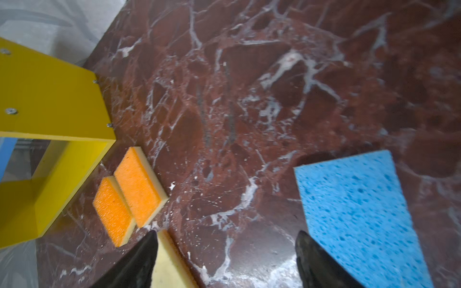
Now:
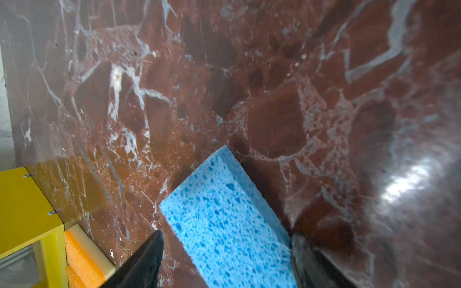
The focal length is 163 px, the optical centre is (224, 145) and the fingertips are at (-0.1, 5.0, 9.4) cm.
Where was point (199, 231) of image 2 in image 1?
[330, 199]
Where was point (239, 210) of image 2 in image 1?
[385, 195]
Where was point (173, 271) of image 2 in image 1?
[250, 222]
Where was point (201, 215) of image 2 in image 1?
[341, 188]
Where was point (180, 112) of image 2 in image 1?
[345, 111]
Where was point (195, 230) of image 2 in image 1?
[326, 197]
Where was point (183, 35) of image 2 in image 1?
[385, 66]
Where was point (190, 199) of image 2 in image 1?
[336, 173]
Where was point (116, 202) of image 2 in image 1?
[215, 147]
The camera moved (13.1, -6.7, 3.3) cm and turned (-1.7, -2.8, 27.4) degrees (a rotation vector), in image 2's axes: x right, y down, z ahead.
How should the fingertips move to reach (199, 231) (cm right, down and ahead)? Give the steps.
Match in image 1: (330, 199)
Lens distortion: small
Without the rotation = (330, 199) rotated by (1.7, 2.8, -27.4) degrees = (353, 137)
Shift in x = 353 - 199 = 154 px
Pixels from centre = 353 - 224 = 129 px
Depth = (focal length * move right - pixels from centre * move ahead) / shift = (163 * 13.1 - 129 * 3.3) / 154 = (2135.3 - 425.7) / 154 = 1709.6 / 154 = 11.1 cm
Right of the camera ≈ -1.7 cm
Down from the camera ≈ 5.5 cm
From the fingertips = (right, down, depth) - fingertips = (-1.7, 5.5, 11.1) - (-0.1, 5.0, 9.4) = (-1.6, 0.5, 1.7) cm
Between the fingers? maybe
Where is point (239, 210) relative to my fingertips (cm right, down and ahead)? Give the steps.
Match in image 1: (385, 195)
Lens distortion: small
Without the rotation = (385, 195) rotated by (1.7, 2.8, -27.4) degrees = (405, 107)
Shift in x = 405 - 239 = 166 px
Pixels from centre = 405 - 224 = 181 px
Depth = (focal length * move right - pixels from centre * move ahead) / shift = (163 * 13.1 - 181 * 3.3) / 166 = (2135.3 - 597.3) / 166 = 1538 / 166 = 9.3 cm
Right of the camera ≈ 0.9 cm
Down from the camera ≈ 3.5 cm
From the fingertips = (right, down, depth) - fingertips = (0.9, 3.5, 9.3) - (-0.1, 5.0, 9.4) = (1.0, -1.5, -0.1) cm
Between the fingers? maybe
